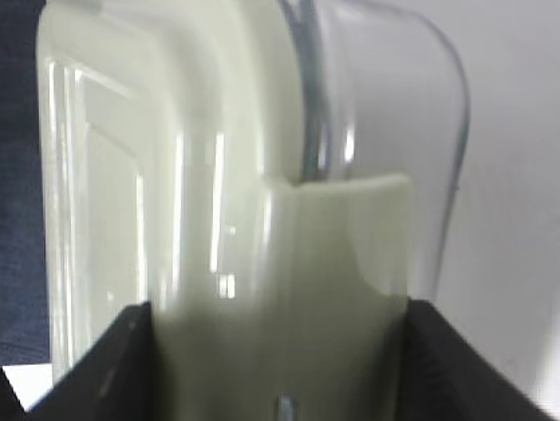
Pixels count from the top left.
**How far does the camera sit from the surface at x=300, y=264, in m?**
It's about 0.094 meters away.

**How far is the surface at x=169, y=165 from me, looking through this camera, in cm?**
I'd say 10.2 centimeters.

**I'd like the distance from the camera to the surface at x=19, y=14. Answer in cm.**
Roughly 22.8 centimeters from the viewpoint.

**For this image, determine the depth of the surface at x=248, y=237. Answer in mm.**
Close to 95 millimeters.

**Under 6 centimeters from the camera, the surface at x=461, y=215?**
no

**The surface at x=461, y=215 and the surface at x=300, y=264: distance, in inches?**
roughly 2.8 inches

